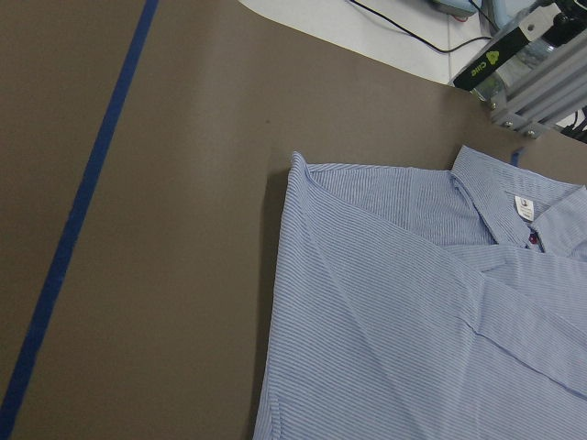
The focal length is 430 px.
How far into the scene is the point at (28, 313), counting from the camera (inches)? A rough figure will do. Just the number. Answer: 10
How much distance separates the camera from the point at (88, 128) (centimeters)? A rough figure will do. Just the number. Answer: 32
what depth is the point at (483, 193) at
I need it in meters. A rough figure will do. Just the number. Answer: 0.43
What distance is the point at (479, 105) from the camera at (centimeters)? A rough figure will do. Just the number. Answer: 48
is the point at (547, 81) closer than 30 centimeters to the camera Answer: No.
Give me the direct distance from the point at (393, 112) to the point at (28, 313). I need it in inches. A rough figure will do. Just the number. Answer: 14
